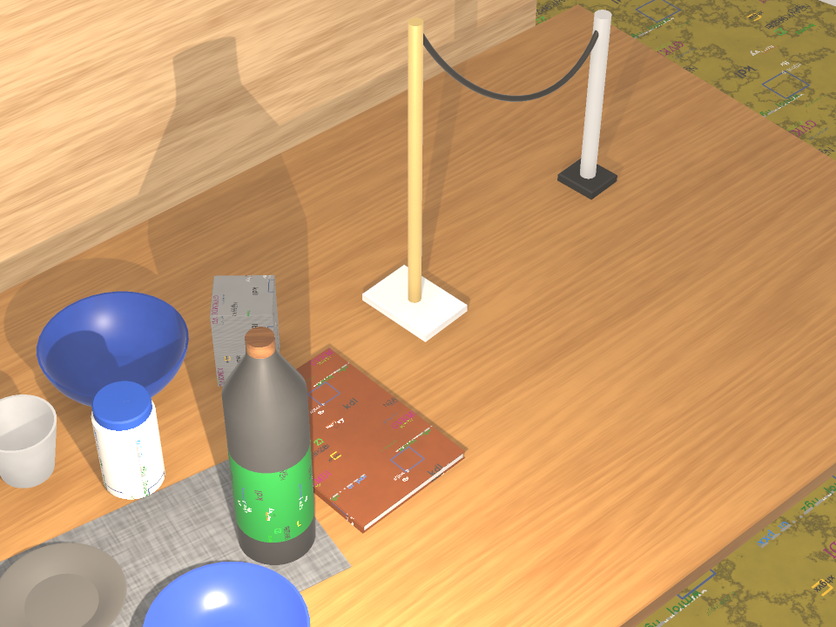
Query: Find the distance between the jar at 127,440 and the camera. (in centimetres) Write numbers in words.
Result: One hundred eighty-three centimetres.
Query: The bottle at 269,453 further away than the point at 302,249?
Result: No.
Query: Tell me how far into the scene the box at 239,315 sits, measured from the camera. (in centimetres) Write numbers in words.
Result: One hundred ninety-five centimetres.
